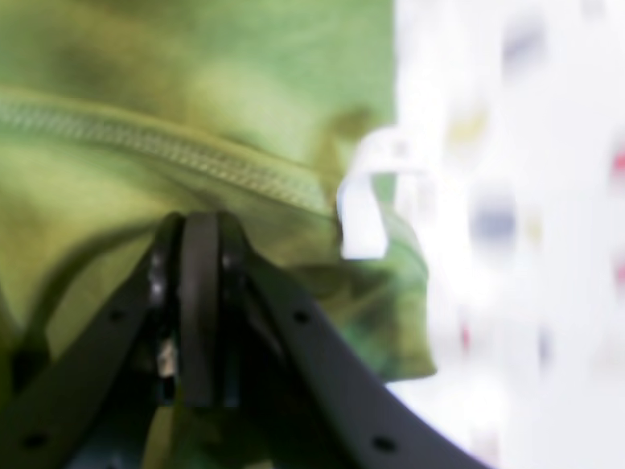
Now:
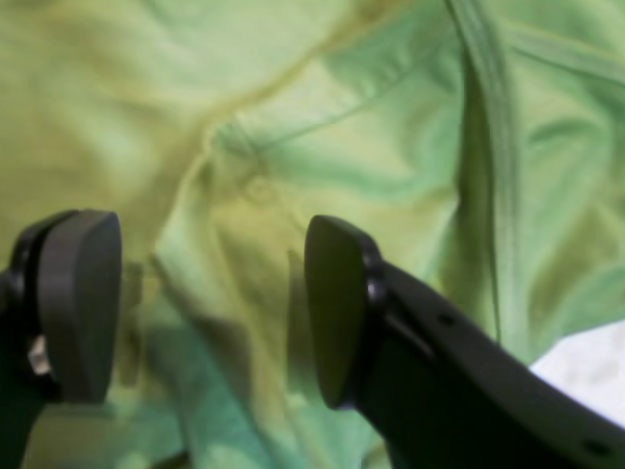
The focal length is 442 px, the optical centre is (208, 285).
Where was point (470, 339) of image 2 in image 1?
on the gripper
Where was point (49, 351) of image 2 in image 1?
on the gripper
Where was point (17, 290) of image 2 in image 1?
on the gripper
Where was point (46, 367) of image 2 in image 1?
on the gripper
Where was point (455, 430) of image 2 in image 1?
on the gripper
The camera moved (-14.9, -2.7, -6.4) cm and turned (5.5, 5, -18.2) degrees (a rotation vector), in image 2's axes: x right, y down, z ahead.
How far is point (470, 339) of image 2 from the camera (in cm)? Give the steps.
In image 1: it moves with the camera, so can't triangulate
Estimated depth ~ 7.2 cm
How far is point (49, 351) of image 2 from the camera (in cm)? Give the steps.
In image 1: it moves with the camera, so can't triangulate
Estimated depth ~ 8.8 cm
